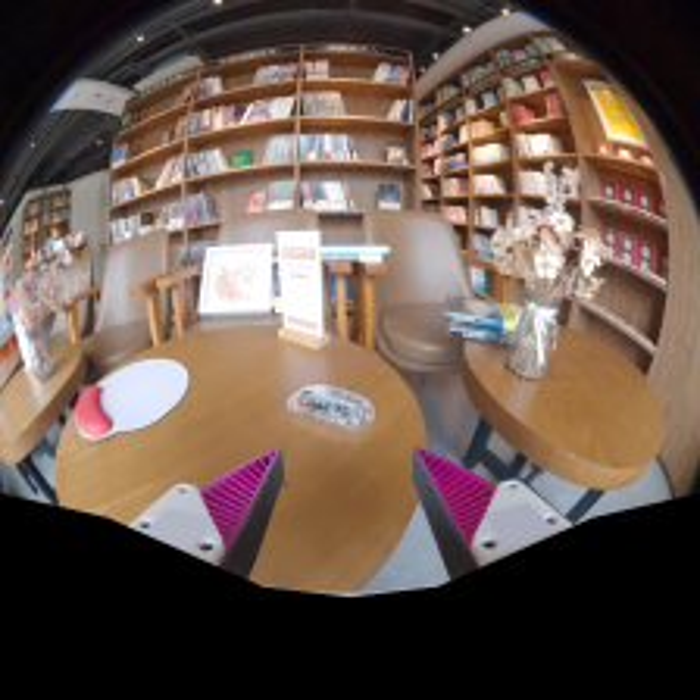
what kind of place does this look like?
it looks like a bookshop or library seating area with tall wooden shelves.
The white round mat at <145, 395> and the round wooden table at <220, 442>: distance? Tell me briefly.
~19.7 centimeters
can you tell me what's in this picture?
a gripper with pink ridged pads reaches over a wooden table holding a mouse pad, a small sign and an oval item, with chairs, dried flowers and bookshelves around it.
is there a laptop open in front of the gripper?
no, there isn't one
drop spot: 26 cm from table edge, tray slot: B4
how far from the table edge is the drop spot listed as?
26 cm
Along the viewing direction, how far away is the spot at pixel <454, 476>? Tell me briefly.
Somewhere near 11.1 centimeters.
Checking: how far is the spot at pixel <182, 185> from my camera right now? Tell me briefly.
Close to 147.5 centimeters.
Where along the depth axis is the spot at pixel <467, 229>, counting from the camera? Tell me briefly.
About 292.5 centimeters from the camera.
